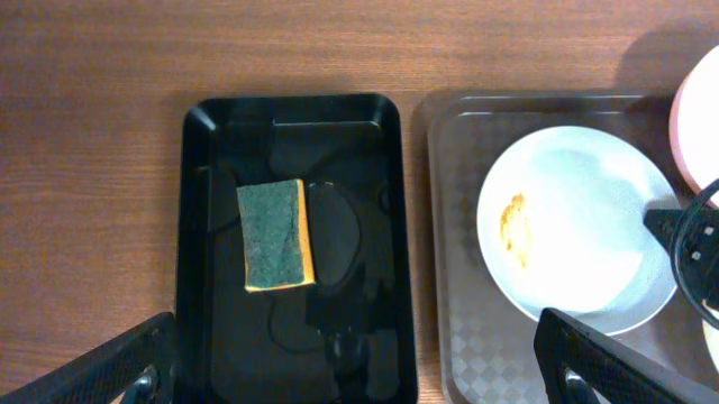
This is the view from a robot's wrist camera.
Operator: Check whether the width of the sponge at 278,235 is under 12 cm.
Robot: yes
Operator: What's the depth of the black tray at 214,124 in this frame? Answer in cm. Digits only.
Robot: 34.5
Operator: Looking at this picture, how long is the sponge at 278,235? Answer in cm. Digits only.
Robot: 9.0
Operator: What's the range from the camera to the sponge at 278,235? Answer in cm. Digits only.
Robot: 30.6
